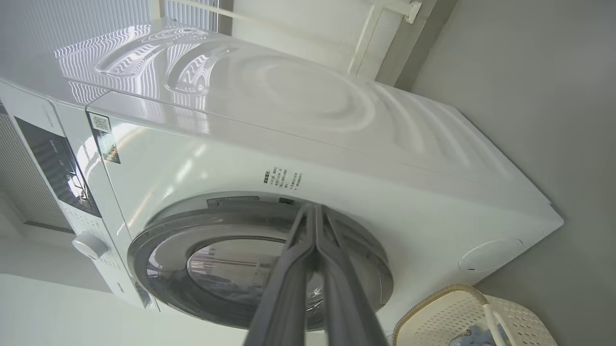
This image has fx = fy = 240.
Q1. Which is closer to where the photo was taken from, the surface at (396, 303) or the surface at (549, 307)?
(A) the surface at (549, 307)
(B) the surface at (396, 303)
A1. (A)

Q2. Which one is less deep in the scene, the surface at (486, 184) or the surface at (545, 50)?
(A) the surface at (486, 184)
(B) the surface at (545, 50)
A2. (A)

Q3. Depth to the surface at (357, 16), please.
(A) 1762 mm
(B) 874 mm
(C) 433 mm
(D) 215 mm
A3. (B)

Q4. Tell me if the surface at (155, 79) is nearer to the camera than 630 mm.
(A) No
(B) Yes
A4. (B)

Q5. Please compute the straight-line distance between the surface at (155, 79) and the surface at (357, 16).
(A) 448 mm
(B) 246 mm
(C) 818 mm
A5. (C)

